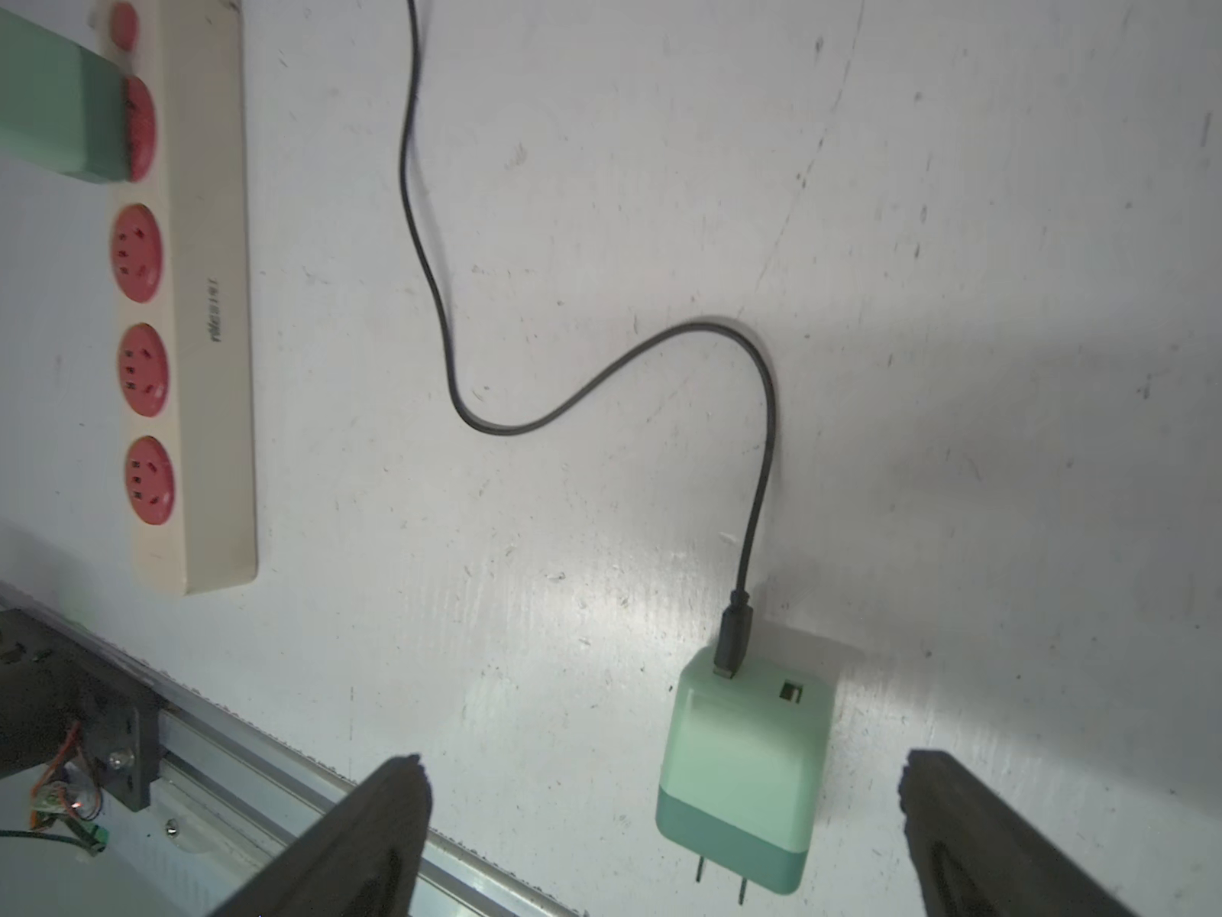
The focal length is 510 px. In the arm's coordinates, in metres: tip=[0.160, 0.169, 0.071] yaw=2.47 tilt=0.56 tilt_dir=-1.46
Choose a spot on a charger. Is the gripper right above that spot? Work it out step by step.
Charger: pixel (739, 769)
Going straight down, the gripper lands at: (708, 682)
Offset right in the image ~ 0.009 m
Offset up in the image ~ -0.017 m
Image right, in the arm's axes = (cos(yaw), sin(yaw)) = (cos(2.47), sin(2.47)) = (-0.783, 0.622)
Image up, in the arm's axes = (-sin(yaw), cos(yaw)) = (-0.622, -0.783)
Move = offset right * image right + offset up * image up = 0.009 * (-0.783, 0.622) + (-0.017) * (-0.622, -0.783) = (0.004, 0.019) m
New position = tip + move = (0.160, 0.169) + (0.004, 0.019) = (0.164, 0.188) m
Length of the move = sqrt(0.004**2 + 0.019**2) = 0.019 m
Lined up (within 0.02 m)? 0.019 < 0.02, so yes
